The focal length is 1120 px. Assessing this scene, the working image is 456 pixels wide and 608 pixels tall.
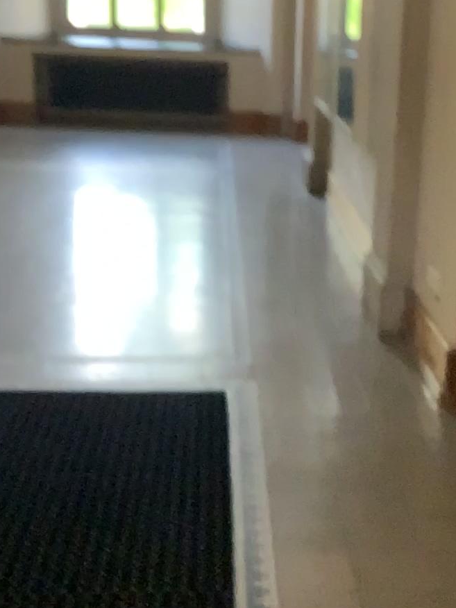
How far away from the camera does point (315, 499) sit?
3257 mm

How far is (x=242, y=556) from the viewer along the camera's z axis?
2.92 m

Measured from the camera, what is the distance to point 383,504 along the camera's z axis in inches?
127

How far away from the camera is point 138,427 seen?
12.5 feet

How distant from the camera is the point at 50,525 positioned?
122 inches
